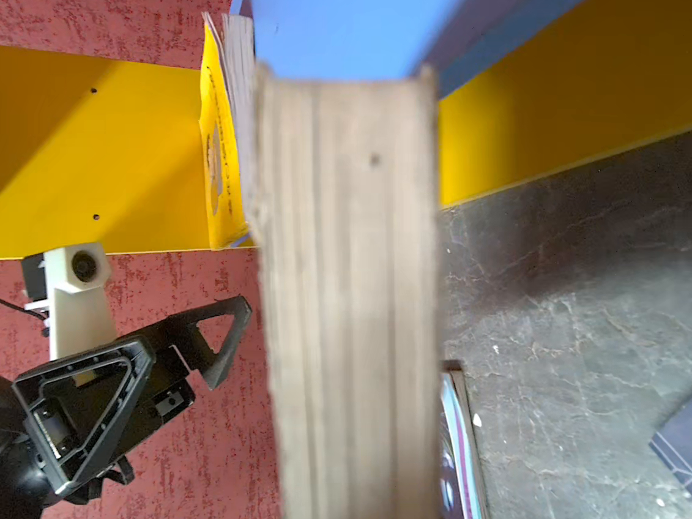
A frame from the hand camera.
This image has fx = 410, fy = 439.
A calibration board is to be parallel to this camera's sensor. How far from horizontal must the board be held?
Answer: around 66°
